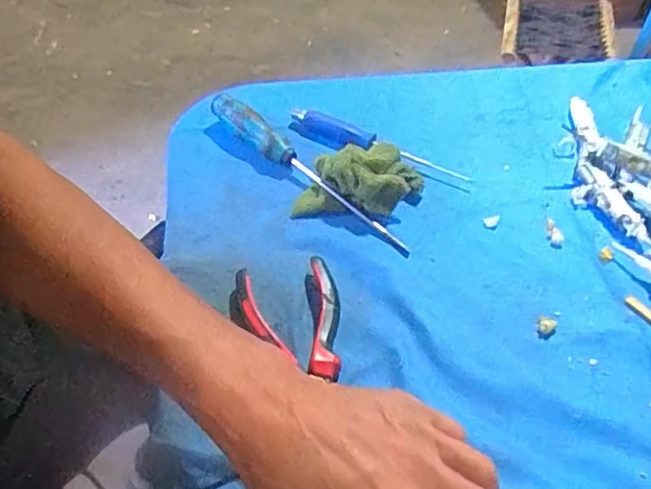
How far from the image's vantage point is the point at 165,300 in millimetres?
333

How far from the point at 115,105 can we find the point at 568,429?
1602 millimetres

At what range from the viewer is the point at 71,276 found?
0.331 m

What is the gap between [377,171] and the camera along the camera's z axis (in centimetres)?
51.6

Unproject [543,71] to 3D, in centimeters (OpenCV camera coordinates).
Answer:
(25.1, -19.9, 68.6)

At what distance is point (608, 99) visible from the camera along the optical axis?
651mm

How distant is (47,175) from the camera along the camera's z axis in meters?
0.360

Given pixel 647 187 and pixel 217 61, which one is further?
pixel 217 61

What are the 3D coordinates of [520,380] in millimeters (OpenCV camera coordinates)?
(140, 97, 425)

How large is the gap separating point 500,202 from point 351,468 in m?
0.340

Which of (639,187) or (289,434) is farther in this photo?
(639,187)

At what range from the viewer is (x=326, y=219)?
0.519 meters

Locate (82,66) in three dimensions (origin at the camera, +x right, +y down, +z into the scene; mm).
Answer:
(-737, -539, 1804)

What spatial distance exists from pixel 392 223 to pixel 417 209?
37 millimetres

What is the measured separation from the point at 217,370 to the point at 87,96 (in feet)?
5.337

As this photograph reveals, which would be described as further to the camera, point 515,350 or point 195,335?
point 515,350

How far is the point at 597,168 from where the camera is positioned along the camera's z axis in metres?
0.556

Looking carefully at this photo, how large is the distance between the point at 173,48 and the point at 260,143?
1449 millimetres

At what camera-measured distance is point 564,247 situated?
20.10 inches

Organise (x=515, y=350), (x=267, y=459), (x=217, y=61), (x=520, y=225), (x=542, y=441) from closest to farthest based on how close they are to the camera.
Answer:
(x=267, y=459), (x=542, y=441), (x=515, y=350), (x=520, y=225), (x=217, y=61)

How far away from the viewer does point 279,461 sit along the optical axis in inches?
11.05

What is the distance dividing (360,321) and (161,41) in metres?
1.708

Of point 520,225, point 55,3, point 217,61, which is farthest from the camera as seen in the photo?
point 55,3
